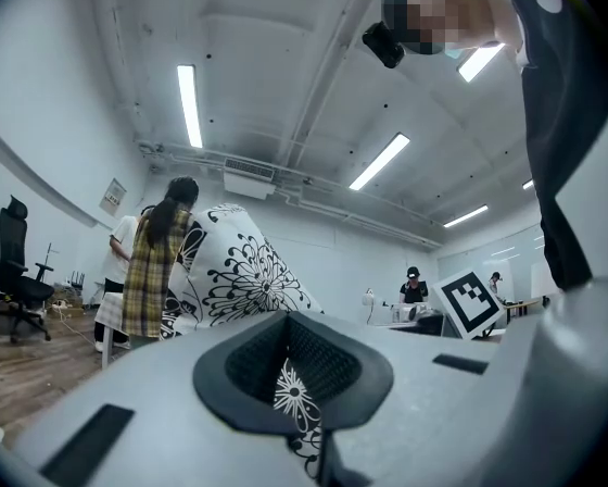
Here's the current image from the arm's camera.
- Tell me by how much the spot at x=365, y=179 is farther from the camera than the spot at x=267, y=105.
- 54 cm.
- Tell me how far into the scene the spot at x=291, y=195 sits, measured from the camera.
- 299 cm.
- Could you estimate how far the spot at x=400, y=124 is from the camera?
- 212 cm.
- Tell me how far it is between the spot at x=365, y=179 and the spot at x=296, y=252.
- 184 cm.
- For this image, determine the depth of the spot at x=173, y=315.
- 13 cm.
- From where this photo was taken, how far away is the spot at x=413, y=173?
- 312 cm.
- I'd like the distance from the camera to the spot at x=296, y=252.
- 328 cm.
